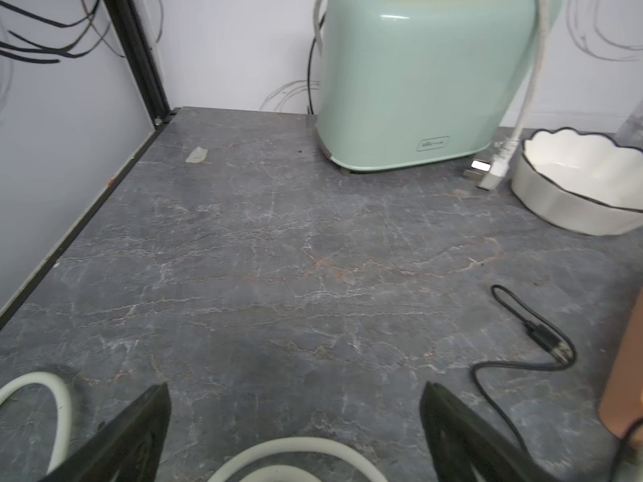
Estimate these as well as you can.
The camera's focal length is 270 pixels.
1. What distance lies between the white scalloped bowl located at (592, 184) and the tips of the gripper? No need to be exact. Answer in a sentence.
The straight-line distance between the gripper tips and the white scalloped bowl located at (592, 184) is 44 cm.
